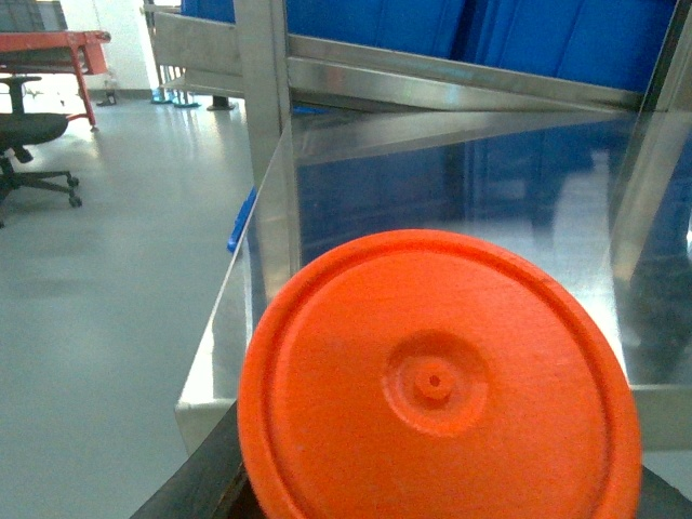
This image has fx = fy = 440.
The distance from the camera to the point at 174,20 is 0.617 m.
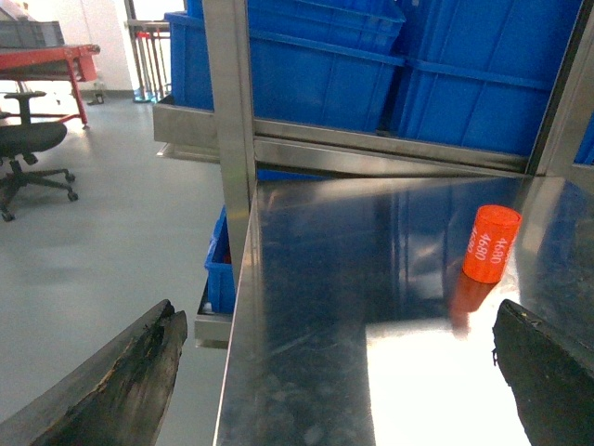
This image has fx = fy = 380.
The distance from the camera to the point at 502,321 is 0.098 m.
